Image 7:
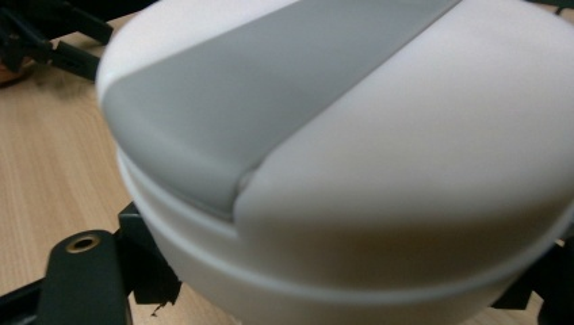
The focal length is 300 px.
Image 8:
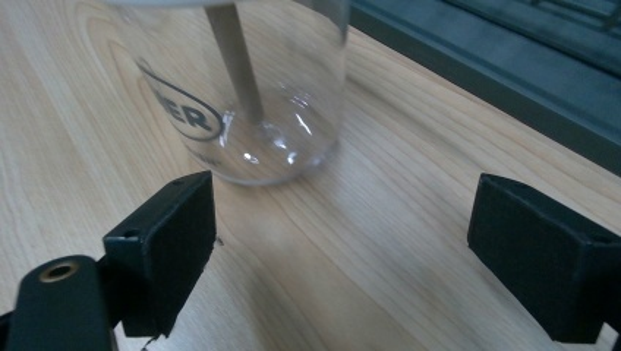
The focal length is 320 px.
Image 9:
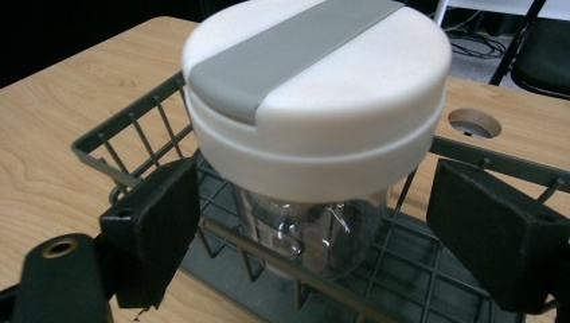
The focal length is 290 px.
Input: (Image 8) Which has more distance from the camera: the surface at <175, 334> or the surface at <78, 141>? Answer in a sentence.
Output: I'd go with the surface at <78, 141>.
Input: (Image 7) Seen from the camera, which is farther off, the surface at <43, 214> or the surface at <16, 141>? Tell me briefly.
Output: Looks like the surface at <16, 141>.
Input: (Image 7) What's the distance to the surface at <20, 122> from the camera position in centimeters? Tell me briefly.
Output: Approximately 24.7 cm.
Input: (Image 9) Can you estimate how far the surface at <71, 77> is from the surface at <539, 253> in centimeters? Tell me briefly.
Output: 50.5 cm or so.
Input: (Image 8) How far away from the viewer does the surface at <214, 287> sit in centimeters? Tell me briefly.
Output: Looks like 11.7 cm.
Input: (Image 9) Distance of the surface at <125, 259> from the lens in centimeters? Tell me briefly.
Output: Depth: 6.4 cm.
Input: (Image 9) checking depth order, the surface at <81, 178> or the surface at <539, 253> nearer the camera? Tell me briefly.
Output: Closer: the surface at <539, 253>
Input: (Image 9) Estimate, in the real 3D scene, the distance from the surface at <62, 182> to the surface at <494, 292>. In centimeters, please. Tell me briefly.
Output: Close to 32.3 cm.
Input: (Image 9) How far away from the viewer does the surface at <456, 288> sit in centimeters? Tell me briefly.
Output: Roughly 18.3 cm.
